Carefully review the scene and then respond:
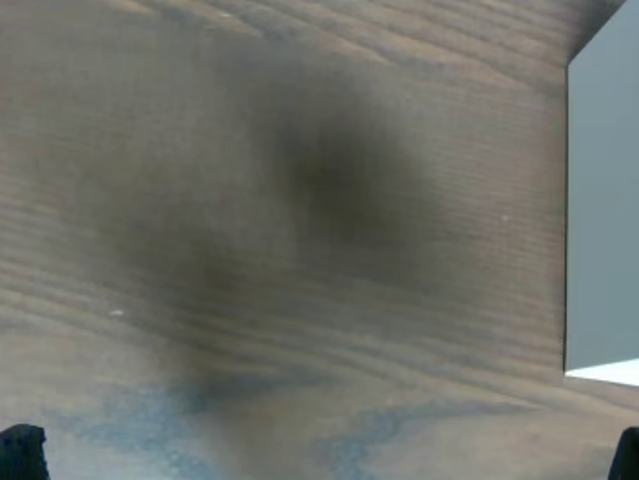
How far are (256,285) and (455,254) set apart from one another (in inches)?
4.16

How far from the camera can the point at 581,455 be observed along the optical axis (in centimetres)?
28.7

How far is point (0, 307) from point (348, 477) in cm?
18.0

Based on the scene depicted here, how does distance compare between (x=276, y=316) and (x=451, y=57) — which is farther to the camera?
(x=451, y=57)

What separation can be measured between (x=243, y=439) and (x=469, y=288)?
13.6 cm

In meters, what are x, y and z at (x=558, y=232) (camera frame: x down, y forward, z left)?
(-0.004, 0.323, -0.132)

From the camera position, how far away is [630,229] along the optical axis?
261 mm

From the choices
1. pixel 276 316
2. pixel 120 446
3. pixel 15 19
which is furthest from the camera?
pixel 15 19

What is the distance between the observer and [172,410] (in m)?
0.270

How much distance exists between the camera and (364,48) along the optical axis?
34.2cm

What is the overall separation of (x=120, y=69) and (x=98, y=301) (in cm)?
12.7

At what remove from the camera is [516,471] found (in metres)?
0.281

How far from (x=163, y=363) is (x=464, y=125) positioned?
0.678ft

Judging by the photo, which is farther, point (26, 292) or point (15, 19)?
point (15, 19)

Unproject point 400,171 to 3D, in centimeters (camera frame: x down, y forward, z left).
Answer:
(-3.7, 32.1, -4.4)

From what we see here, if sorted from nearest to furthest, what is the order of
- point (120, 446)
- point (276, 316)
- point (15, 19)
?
point (120, 446)
point (276, 316)
point (15, 19)

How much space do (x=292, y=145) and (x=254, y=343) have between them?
0.352 feet

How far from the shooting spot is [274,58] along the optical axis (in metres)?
0.332

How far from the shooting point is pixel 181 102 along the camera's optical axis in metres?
0.317

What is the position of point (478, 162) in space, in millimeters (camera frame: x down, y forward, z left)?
(-43, 329, -89)

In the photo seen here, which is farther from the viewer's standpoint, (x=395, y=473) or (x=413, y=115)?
(x=413, y=115)

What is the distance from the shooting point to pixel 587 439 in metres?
0.290

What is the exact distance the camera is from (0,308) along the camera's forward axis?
273 mm
